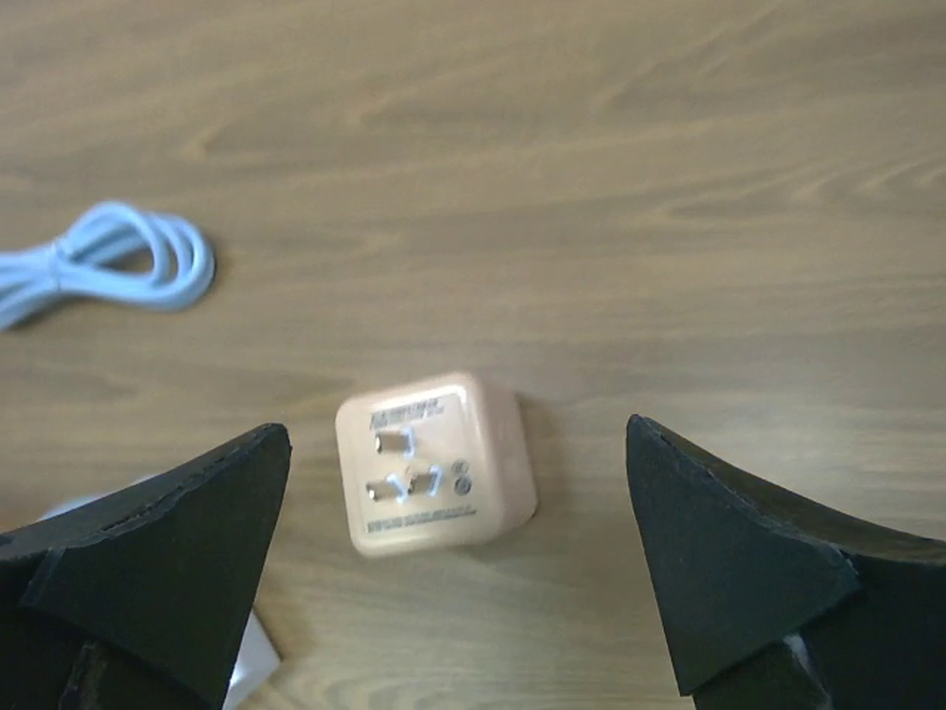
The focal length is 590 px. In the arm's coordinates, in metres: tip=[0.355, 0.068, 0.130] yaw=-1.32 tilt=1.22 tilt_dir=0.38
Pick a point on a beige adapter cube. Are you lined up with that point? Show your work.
Beige adapter cube: pixel (432, 450)
Spot straight below the gripper: (526, 470)
Offset right in the image ≈ -0.026 m
Offset up in the image ≈ 0.005 m
Image right, in the arm's axes = (cos(yaw), sin(yaw)) = (cos(-1.32), sin(-1.32)) = (0.248, -0.969)
Image up, in the arm's axes = (-sin(yaw), cos(yaw)) = (0.969, 0.248)
Move = offset right × image right + offset up × image up = -0.026 × (0.248, -0.969) + 0.005 × (0.969, 0.248) = (-0.002, 0.026) m
Goal = tip + move = (0.355, 0.068) + (-0.002, 0.026) = (0.353, 0.094) m
Length of the move = √((-0.002)² + 0.026²) = 0.026 m
Lined up (within 0.02 m)? 0.026 ≥ 0.02, so no
